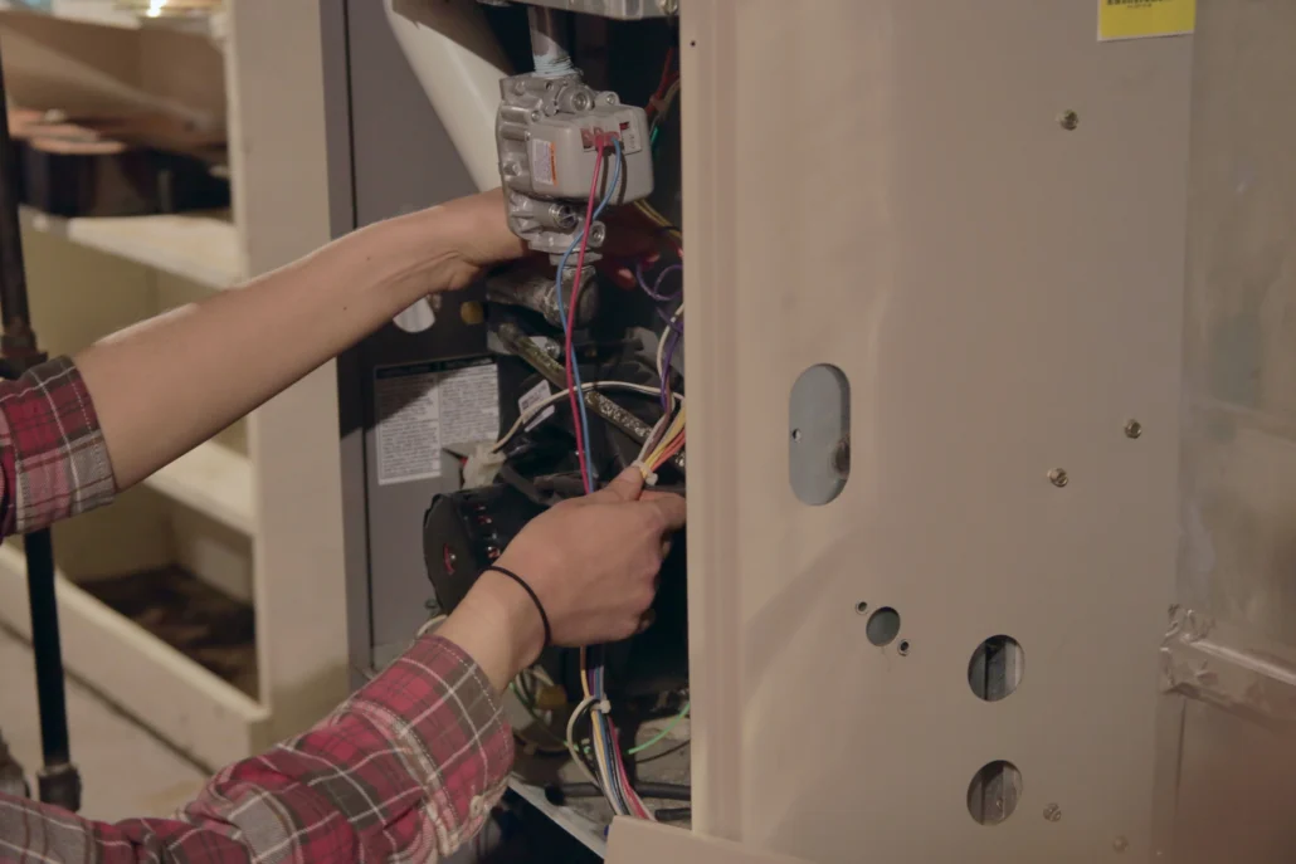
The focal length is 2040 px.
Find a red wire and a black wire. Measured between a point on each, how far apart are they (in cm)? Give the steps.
Red wire: pixel (571, 318), depth ≈ 121.7 cm
Black wire: pixel (598, 792), depth ≈ 134.5 cm
Offset across the image ≈ 30.6 cm
Depth offset = 134.5 - 121.7 = 12.8 cm
Distance = √(offset across the image² + depth offset²) = √(30.6² + 12.8²) = 33.2 cm
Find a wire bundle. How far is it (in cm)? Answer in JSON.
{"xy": [576, 389], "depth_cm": 126.5}
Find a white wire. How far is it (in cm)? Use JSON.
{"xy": [564, 395], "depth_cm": 139.7}
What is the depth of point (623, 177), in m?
1.190
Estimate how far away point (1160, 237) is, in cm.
116.6
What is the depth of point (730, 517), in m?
1.070
